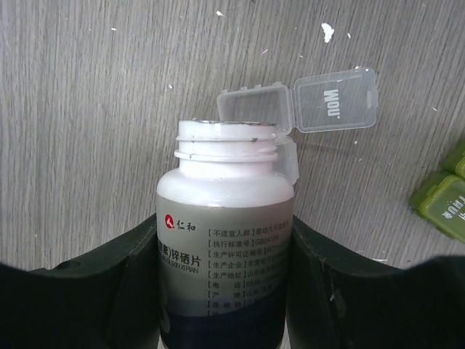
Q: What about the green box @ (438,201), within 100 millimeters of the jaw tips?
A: Nope
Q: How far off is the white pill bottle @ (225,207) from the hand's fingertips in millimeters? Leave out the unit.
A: 66
